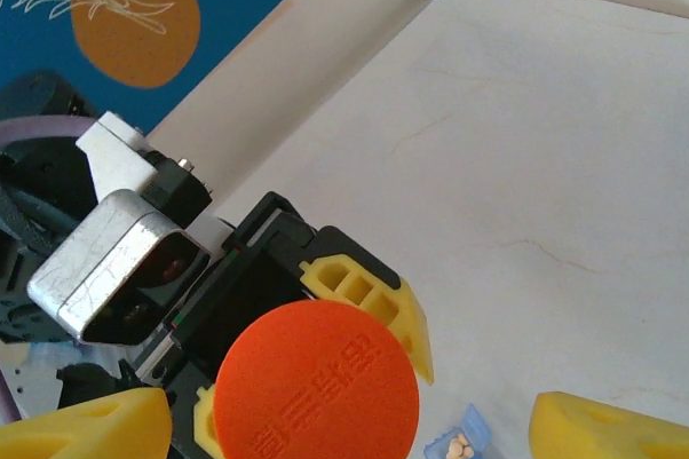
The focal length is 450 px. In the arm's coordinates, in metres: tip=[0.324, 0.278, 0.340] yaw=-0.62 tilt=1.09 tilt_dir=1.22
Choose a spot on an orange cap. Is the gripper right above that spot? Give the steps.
Orange cap: pixel (316, 396)
Where the gripper would land: (366, 418)
Gap right in the image ≈ -0.009 m
Gap up in the image ≈ 0.004 m
Image right, in the arm's axes = (cos(yaw), sin(yaw)) = (cos(-0.62), sin(-0.62)) = (0.814, -0.581)
Image up, in the arm's axes = (-sin(yaw), cos(yaw)) = (0.581, 0.814)
Move = gap right · image right + gap up · image up = -0.009 · (0.814, -0.581) + 0.004 · (0.581, 0.814) = (-0.005, 0.008) m
New position = tip + move = (0.324, 0.278) + (-0.005, 0.008) = (0.319, 0.286) m
Distance to move = √((-0.005)² + 0.008²) = 0.009 m
Lined up (within 0.02 m)? 0.009 < 0.02, so yes
